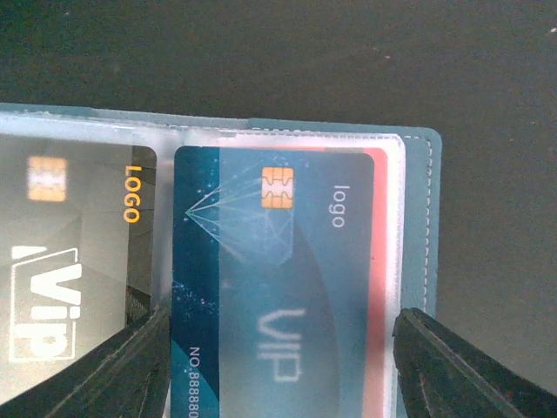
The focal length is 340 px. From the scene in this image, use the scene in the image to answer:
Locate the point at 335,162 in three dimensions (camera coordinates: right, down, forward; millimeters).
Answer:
(16, -13, 92)

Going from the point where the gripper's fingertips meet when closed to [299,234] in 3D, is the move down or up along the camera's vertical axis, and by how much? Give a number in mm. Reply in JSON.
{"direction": "up", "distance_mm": 27}

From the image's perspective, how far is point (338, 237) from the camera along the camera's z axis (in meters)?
0.092

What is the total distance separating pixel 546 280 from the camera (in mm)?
115

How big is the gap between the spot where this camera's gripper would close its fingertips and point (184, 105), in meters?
0.071

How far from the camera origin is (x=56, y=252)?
8.5cm

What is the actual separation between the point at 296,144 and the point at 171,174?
34mm

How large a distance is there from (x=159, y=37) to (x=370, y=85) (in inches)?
2.59

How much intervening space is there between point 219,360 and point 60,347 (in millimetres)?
40

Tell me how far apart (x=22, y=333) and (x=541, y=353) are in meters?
0.159

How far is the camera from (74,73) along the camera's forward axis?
0.321ft

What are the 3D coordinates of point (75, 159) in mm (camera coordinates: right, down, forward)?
(-50, -13, 85)

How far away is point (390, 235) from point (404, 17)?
2.79 inches

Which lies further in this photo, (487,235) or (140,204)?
(487,235)

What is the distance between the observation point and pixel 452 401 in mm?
65

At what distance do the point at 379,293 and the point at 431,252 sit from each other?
0.79 inches

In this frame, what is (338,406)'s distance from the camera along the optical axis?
0.305 ft

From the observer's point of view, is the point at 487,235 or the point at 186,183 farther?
the point at 487,235

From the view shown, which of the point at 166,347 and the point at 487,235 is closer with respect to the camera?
the point at 166,347

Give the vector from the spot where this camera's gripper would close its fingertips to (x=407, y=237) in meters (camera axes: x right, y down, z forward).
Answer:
(0.035, -0.026, 0.000)

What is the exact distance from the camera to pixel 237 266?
0.089 metres

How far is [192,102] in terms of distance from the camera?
0.102 metres

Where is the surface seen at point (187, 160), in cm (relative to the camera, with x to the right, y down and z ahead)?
(-2.3, -1.3, 8.8)

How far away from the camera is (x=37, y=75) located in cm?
9.7

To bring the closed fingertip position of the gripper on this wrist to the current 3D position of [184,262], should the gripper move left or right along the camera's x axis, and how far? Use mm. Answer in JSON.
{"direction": "left", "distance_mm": 26}
